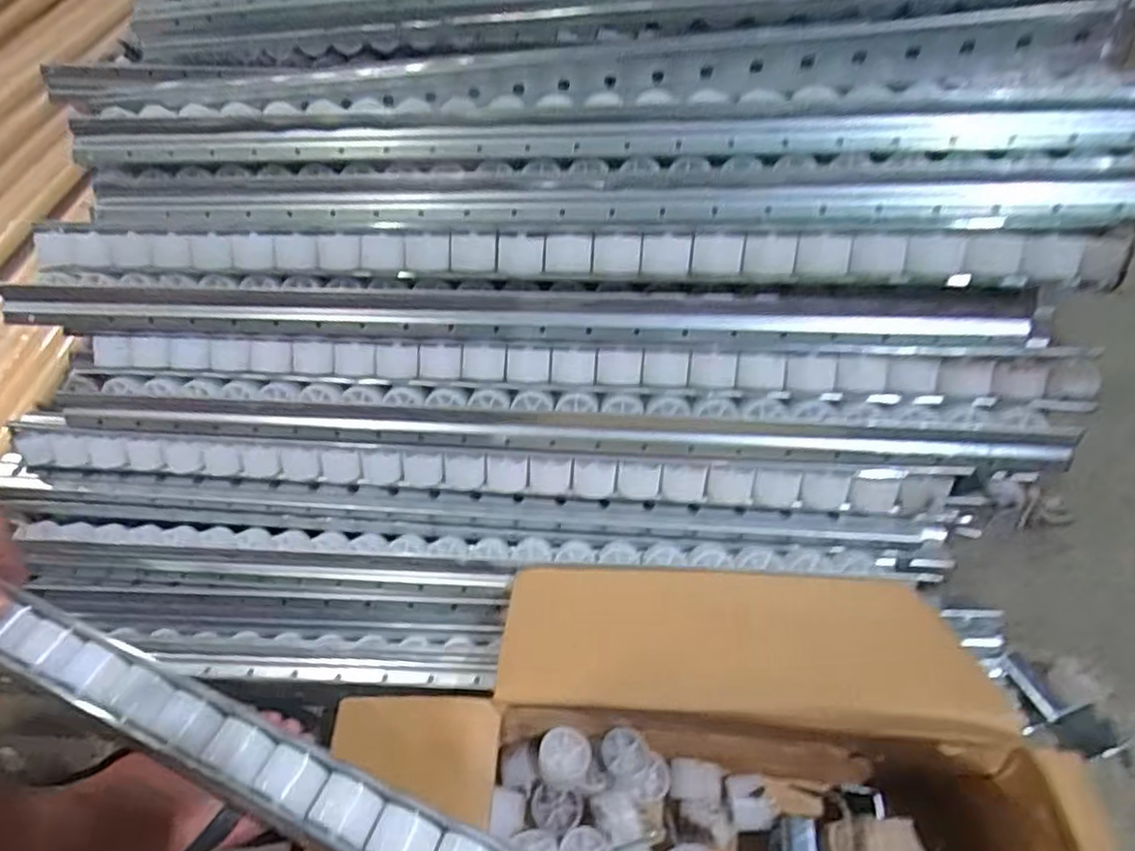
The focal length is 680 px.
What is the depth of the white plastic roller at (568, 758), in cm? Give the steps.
Edge pixels: (565, 726), (565, 790)
Physical size ≈ 4.4 cm
Size in the image = 790 − 726 = 64 px
Distance from the camera = focal length × physical size / size in the image = 680 × 4.4 / 64 = 46.8 cm
